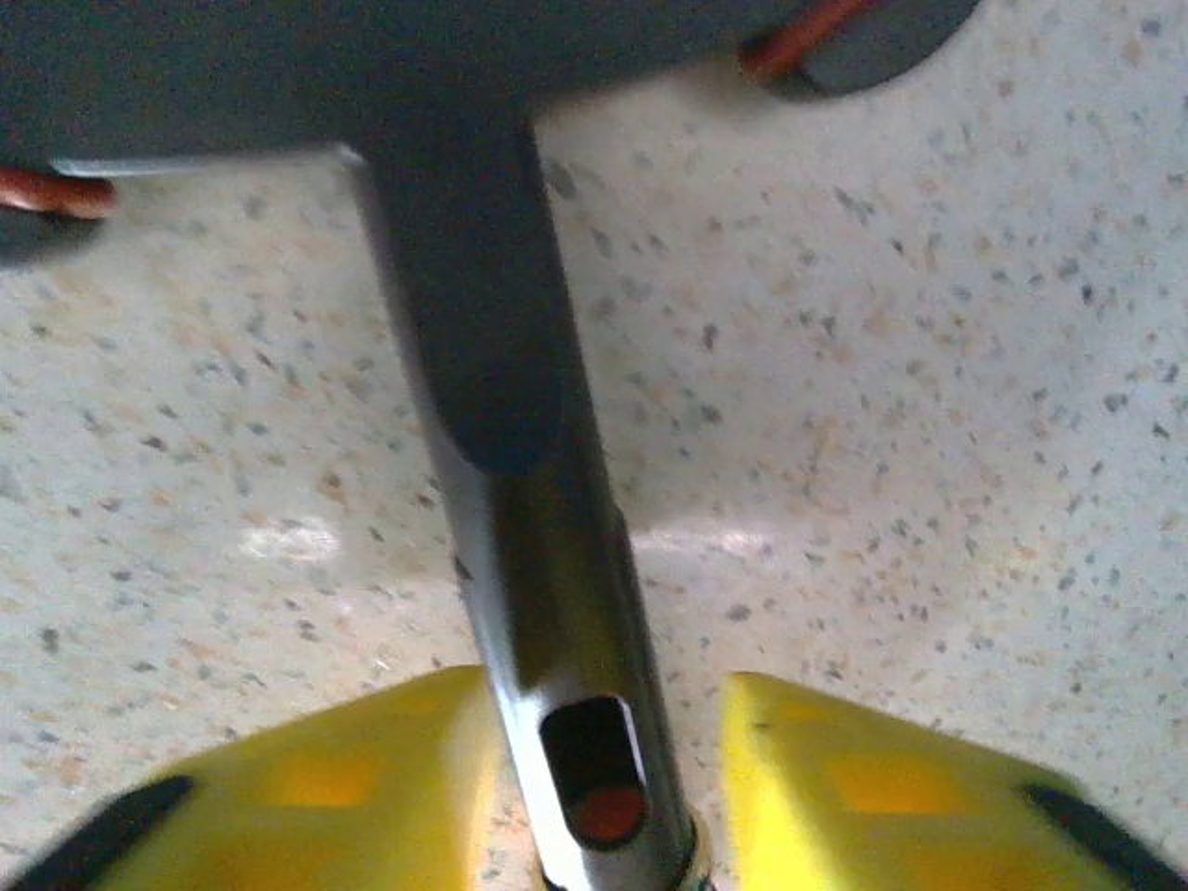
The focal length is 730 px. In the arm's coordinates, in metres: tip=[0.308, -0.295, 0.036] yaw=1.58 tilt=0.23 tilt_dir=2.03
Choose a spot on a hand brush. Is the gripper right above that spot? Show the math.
Hand brush: at (518, 502)
Going straight down, the gripper lands at: (603, 709)
Offset right in the picture ~ -0.010 m
Offset up in the picture ~ 0.031 m
Picture right, in the arm's axes = (cos(yaw), sin(yaw)) = (cos(1.58), sin(1.58)) = (-0.009, 1.000)
Picture up, in the arm's axes = (-sin(yaw), cos(yaw)) = (-1.000, -0.009)
Move = offset right * picture right + offset up * picture up = -0.010 * (-0.009, 1.000) + 0.031 * (-1.000, -0.009) = (-0.031, -0.010) m
New position = tip + move = (0.308, -0.295) + (-0.031, -0.010) = (0.277, -0.305) m
Distance to move = sqrt((-0.031)**2 + (-0.010)**2) = 0.033 m
Lined up (within 0.02 m)? 0.033 >= 0.02, so no
